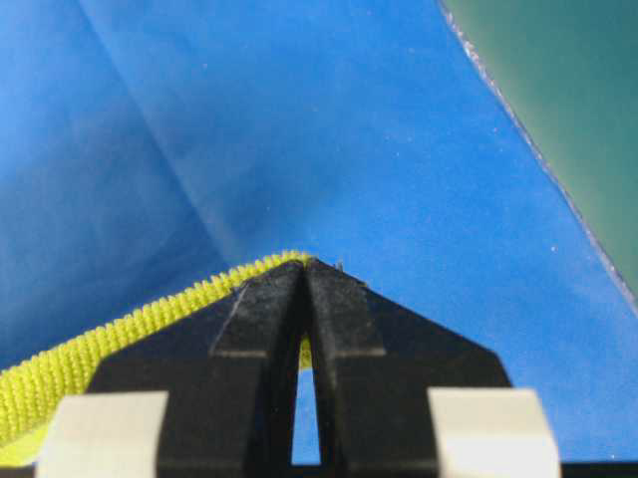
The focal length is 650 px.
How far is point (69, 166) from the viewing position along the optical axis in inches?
12.42

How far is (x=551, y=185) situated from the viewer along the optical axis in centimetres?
32.8

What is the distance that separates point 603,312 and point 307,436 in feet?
0.511

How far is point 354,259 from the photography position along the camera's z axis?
31.6cm

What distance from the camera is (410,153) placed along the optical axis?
0.328 m

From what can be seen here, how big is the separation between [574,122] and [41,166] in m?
0.269

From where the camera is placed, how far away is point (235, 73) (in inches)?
12.98

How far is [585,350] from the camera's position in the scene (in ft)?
1.024

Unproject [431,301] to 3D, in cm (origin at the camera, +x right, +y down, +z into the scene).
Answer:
(5.6, 2.6, 31.4)

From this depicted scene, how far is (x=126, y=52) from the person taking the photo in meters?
0.328

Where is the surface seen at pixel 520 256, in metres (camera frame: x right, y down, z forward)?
(0.102, 0.004, 0.320)

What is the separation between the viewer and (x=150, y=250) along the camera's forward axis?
31.1 cm

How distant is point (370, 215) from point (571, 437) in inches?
5.58

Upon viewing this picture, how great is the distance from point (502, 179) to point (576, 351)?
0.299 feet

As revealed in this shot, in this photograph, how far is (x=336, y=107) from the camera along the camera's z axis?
1.082 ft

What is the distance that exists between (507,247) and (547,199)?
0.033m

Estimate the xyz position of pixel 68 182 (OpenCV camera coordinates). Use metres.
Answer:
(-0.120, -0.032, 0.314)

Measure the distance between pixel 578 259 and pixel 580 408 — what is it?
7.2cm
